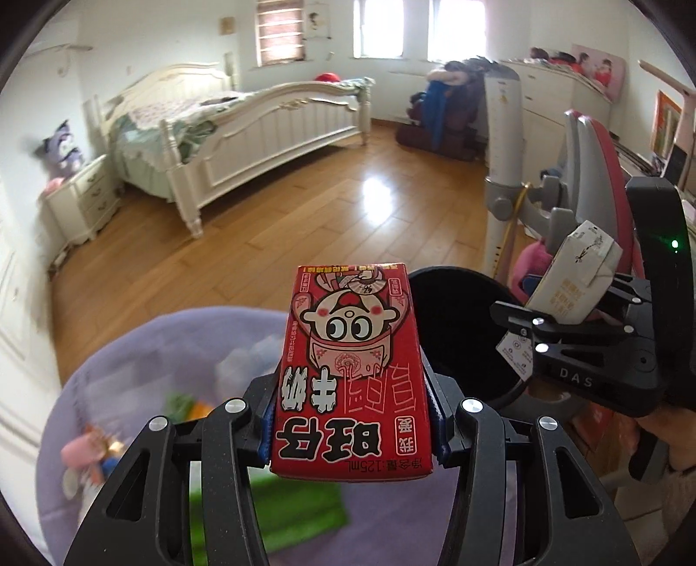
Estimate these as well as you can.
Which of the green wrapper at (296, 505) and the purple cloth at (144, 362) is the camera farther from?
The purple cloth
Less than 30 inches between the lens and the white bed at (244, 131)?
No
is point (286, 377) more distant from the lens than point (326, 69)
No
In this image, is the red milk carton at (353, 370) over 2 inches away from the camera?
Yes
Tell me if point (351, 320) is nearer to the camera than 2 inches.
No
